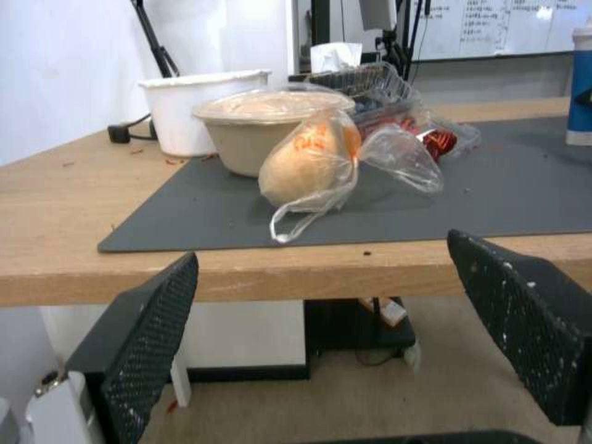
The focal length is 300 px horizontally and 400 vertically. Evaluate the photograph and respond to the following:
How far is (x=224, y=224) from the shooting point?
288 millimetres

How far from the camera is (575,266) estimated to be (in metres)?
0.212

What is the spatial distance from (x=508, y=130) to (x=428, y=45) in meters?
2.185

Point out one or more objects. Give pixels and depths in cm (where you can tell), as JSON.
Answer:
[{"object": "beige bowl", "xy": [259, 129], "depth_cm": 33.0}, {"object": "white bowl", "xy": [190, 105]}, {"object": "knotted clear bag", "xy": [314, 163]}]

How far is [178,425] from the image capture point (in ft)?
3.418

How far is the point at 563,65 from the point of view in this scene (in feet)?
8.507

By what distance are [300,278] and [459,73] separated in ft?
9.722

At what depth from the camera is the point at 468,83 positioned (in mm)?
2638

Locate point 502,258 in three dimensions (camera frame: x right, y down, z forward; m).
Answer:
(0.062, 0.007, 0.090)

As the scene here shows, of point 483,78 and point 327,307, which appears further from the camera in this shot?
point 483,78

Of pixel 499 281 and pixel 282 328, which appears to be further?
pixel 282 328

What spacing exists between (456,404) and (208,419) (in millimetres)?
863

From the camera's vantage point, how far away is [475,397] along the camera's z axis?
104.6cm

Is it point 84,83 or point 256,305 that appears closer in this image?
point 84,83

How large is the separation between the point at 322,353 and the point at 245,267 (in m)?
1.090

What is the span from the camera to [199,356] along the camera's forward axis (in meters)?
1.146

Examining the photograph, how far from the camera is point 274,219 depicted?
0.252 m

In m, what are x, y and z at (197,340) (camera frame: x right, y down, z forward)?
(-0.364, 0.324, 1.126)
